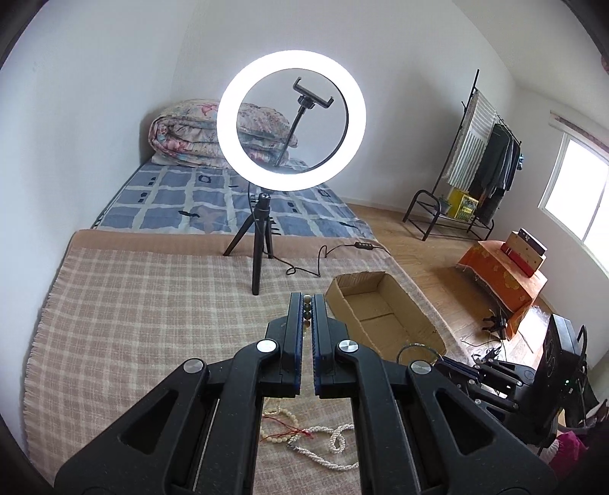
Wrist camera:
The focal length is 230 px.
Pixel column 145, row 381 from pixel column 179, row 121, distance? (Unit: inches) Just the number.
39.9

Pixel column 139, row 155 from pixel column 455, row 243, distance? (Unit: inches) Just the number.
106.9

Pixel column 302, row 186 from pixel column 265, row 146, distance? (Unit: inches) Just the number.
30.3

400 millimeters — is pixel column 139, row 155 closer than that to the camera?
no

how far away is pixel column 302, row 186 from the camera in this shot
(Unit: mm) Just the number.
439

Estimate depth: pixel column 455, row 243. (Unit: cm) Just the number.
212.2

